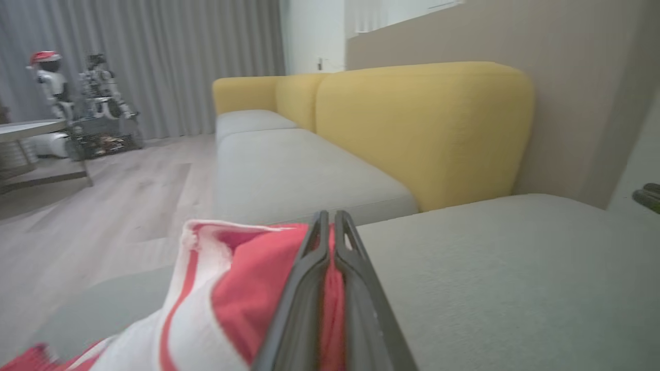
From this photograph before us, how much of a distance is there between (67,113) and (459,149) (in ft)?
11.951

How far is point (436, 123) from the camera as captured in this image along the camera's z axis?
68.9 cm

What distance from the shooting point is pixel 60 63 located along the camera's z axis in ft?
8.006

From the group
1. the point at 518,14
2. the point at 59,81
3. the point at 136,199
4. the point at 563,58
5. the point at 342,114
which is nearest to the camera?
the point at 563,58

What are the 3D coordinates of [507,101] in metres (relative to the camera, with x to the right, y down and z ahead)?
(0.463, -0.250, 0.643)

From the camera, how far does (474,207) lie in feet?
1.911

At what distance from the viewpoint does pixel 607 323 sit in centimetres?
27.8

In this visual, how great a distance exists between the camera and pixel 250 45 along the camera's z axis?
3189mm

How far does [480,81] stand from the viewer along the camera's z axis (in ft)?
2.036

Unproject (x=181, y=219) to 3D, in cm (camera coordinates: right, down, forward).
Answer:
(-76.3, 11.8, 128.0)

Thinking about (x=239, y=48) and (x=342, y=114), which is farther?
(x=239, y=48)

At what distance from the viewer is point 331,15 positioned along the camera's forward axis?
1844 millimetres

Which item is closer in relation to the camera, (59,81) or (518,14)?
(518,14)

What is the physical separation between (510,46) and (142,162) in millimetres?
2680

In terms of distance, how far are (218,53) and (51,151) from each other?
6.821 feet

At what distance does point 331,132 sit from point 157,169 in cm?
154.3

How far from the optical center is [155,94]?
2.996m
